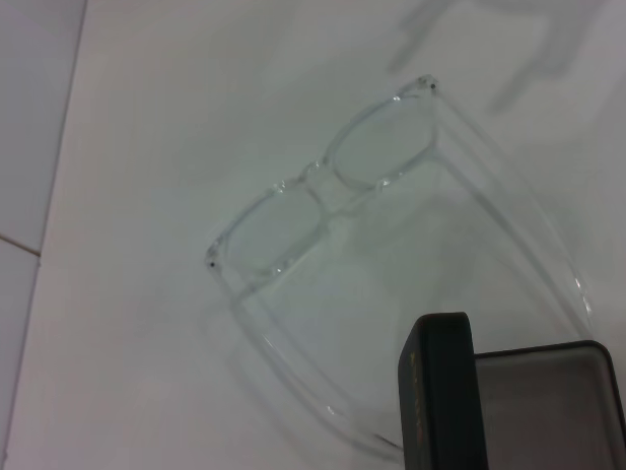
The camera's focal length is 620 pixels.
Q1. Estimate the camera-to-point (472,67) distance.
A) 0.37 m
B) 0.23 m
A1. A

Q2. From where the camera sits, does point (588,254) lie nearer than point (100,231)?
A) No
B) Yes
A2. B

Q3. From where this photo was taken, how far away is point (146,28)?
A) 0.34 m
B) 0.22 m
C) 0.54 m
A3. C

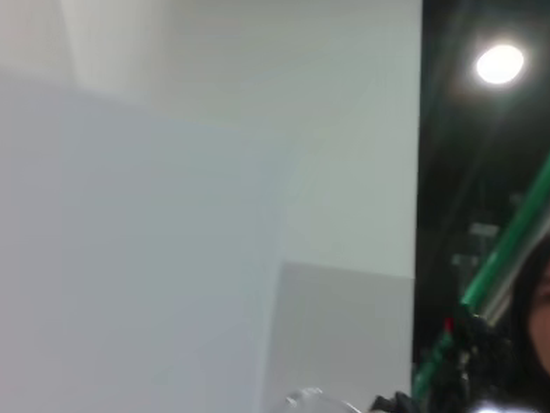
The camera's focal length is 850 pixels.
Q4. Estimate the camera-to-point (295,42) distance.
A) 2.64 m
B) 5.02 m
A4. A

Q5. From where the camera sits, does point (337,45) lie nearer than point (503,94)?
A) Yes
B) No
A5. A

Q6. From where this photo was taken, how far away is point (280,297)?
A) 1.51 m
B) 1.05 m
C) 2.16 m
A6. C

